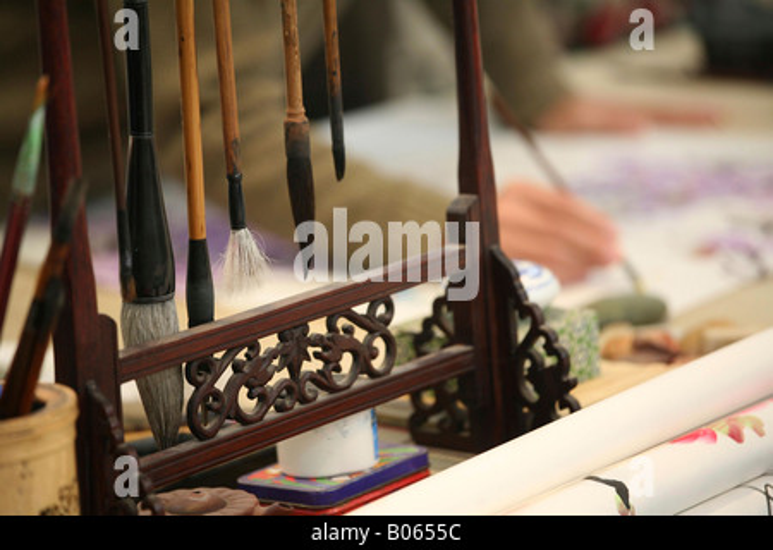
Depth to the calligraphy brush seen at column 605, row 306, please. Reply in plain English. From the lens, the calligraphy brush seen at column 605, row 306 is about 178.2cm away.
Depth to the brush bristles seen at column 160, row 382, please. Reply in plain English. From the lens, the brush bristles seen at column 160, row 382 is about 115.1cm away.
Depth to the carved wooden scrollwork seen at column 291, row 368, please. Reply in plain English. From the lens, the carved wooden scrollwork seen at column 291, row 368 is about 119.9cm away.
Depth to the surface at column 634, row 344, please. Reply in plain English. From the lens, the surface at column 634, row 344 is about 158.7cm away.
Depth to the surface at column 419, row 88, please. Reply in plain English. From the lens, the surface at column 419, row 88 is about 259.6cm away.
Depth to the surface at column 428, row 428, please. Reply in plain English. From the lens, the surface at column 428, row 428 is about 138.4cm away.
